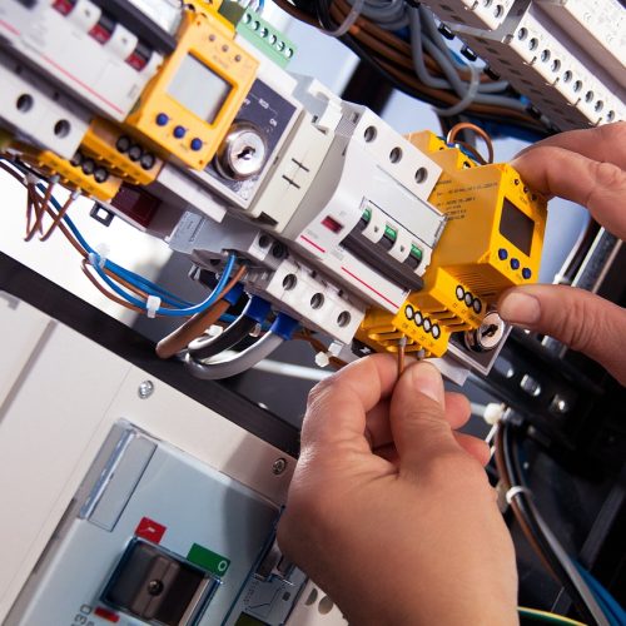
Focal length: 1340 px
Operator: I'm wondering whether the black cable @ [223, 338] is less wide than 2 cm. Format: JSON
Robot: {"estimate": true}
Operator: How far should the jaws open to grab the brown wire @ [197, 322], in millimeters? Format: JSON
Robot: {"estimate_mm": 8}
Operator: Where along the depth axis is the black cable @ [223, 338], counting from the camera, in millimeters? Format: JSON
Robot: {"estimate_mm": 611}
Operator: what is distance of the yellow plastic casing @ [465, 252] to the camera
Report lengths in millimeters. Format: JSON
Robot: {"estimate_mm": 597}
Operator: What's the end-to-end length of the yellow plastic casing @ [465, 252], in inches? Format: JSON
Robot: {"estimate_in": 3.7}
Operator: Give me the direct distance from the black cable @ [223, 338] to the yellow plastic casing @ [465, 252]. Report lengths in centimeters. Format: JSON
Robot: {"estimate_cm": 11.6}
